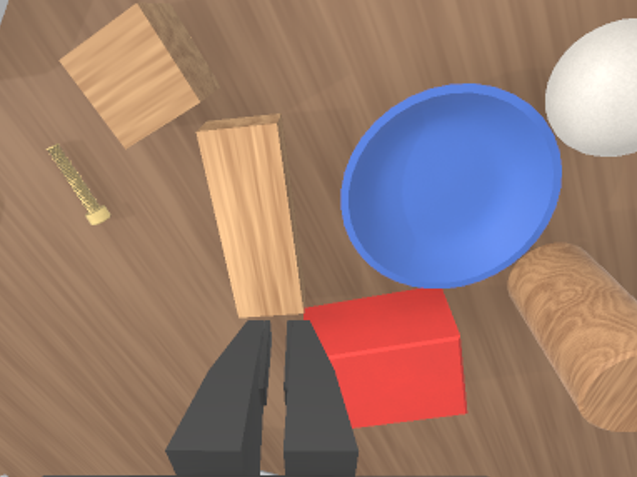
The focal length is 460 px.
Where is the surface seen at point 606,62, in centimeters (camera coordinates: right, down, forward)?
(8.6, -5.2, 14.3)

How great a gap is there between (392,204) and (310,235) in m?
0.039

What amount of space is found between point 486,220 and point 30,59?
0.636 ft

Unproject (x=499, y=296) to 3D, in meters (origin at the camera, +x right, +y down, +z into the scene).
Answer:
(0.087, 0.028, 0.221)

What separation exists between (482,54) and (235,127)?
95mm

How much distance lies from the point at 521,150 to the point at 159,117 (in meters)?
0.134

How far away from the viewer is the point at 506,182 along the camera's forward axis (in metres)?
0.191

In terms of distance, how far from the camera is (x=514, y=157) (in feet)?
0.604

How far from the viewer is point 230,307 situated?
22.8 cm

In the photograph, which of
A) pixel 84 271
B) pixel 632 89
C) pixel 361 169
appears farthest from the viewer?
pixel 84 271

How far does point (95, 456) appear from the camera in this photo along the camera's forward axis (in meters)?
0.282

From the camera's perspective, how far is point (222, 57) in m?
0.177

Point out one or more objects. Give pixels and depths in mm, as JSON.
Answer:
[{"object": "cylinder", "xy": [602, 341], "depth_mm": 151}, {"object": "block", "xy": [255, 212], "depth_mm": 185}, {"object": "bowl", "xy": [451, 185], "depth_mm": 193}, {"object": "bolt", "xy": [79, 187], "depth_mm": 194}, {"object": "ball", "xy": [622, 87], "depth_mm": 140}]

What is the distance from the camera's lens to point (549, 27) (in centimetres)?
17.0

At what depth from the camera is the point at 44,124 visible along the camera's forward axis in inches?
7.48

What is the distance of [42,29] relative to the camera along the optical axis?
17.4 centimetres

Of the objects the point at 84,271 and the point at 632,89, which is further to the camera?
the point at 84,271

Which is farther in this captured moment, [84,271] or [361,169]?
[84,271]
